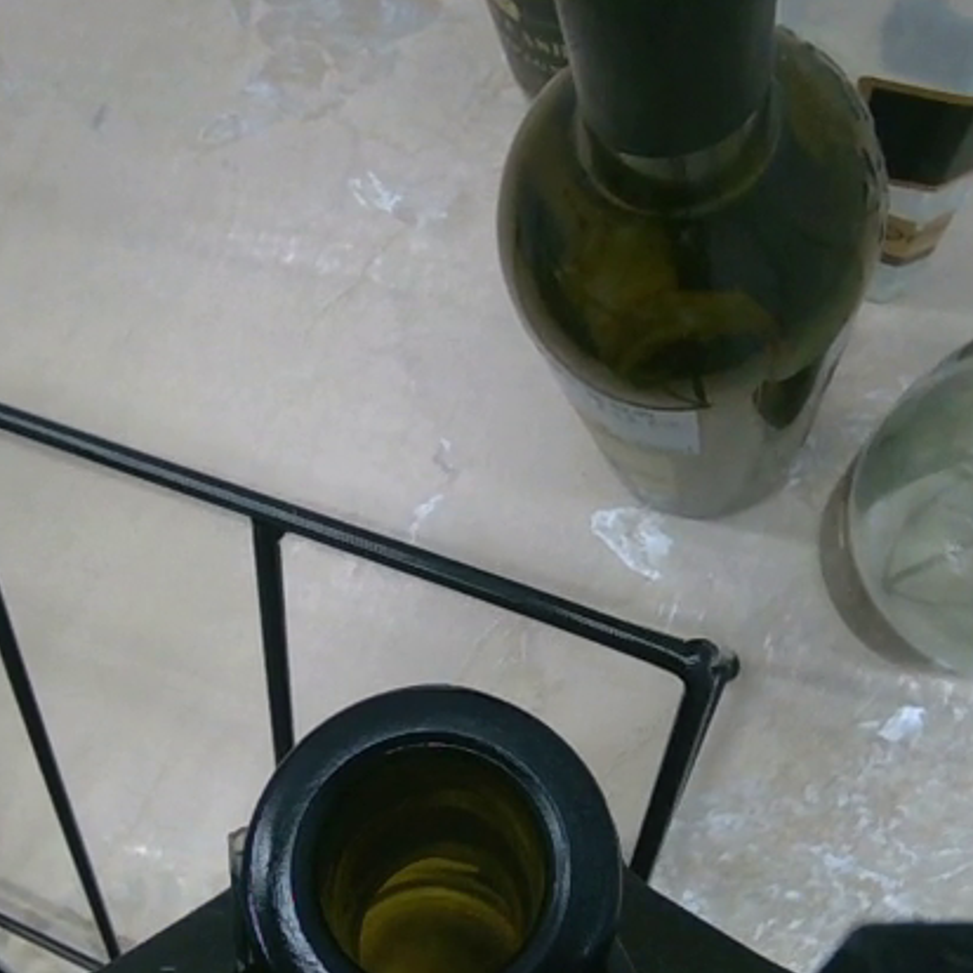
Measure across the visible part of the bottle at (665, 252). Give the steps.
Actual size ≈ 6.8 cm
Endpoints: (502, 252), (875, 252)
Apparent size = 875 - 502 = 373 px
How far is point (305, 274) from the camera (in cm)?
42.0
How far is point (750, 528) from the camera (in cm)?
36.7
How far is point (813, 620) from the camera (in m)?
0.36
